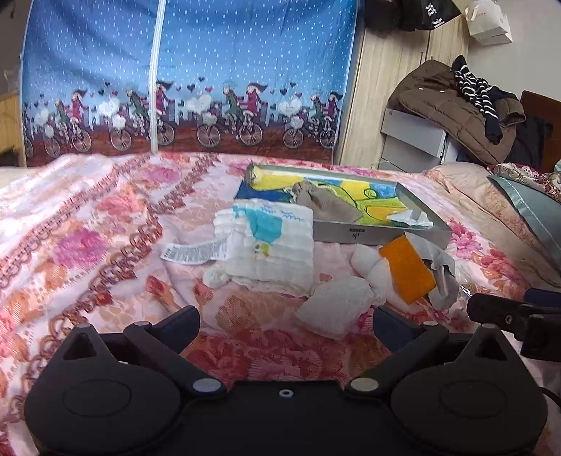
Operator: Which of the two, point (219,268) or point (304,357), is further from the camera?
Robot: Point (219,268).
Operator: Is point (94,366) farther from the camera than point (371,298), or is it the other way around?
Robot: Point (371,298).
Operator: hey which is further back, point (406,67) or point (221,16)
Robot: Point (406,67).
Operator: What's the distance from my viewpoint to point (257,255)?
Robot: 0.288 metres.
